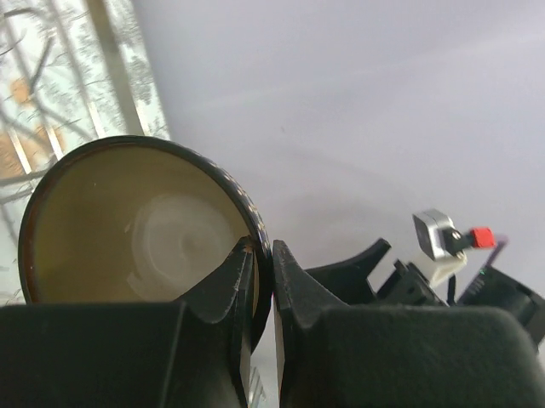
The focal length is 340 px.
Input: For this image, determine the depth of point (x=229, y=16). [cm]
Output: 45.4 cm
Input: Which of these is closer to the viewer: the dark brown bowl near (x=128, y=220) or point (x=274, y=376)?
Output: The dark brown bowl near (x=128, y=220)
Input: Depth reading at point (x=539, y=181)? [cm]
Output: 45.9 cm
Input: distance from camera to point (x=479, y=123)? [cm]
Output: 44.8 cm
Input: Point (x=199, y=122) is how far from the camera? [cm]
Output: 50.5 cm
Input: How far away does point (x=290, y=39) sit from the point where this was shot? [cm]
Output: 45.1 cm
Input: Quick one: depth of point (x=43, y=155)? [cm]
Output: 26.3 cm
